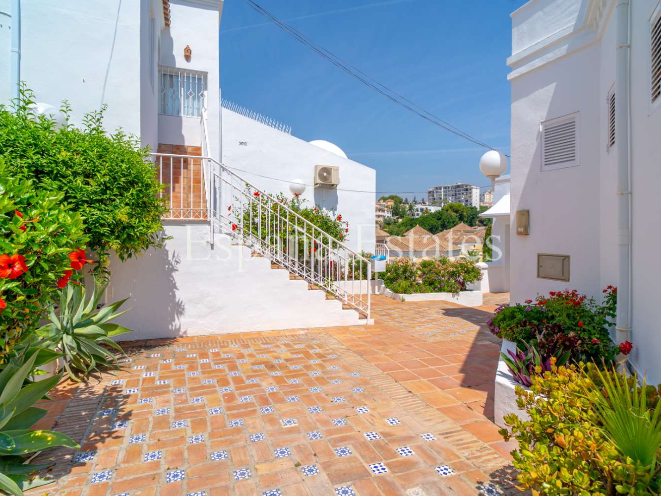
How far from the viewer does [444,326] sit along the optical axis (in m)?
7.23

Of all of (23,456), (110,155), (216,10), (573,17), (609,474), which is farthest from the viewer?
(216,10)

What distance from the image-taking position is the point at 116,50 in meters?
5.97

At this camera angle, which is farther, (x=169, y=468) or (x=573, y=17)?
(x=573, y=17)

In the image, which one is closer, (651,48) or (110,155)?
(651,48)

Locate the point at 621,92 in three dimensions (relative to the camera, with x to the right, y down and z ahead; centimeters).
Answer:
(287, -154, 386)

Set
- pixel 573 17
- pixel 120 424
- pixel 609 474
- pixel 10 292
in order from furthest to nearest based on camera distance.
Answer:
pixel 573 17, pixel 120 424, pixel 10 292, pixel 609 474

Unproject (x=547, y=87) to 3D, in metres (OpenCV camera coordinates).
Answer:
(3.26, -2.42, 5.92)

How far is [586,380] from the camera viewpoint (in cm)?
219

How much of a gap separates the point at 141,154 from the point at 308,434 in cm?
394

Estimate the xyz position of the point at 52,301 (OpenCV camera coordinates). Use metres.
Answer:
(-2.86, 0.56, 4.21)

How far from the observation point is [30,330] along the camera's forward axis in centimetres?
264

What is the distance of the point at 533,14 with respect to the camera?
619 cm

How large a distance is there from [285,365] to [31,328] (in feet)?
9.21

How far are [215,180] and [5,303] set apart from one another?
27.1ft

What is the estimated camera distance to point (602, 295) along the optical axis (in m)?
4.82

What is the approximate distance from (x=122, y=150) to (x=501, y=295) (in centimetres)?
1075

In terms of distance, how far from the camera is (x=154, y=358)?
5.20 meters

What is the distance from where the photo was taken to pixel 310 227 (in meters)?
8.99

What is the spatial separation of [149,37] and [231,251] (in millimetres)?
4237

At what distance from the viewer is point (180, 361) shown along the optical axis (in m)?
5.08

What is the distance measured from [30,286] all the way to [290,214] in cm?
617
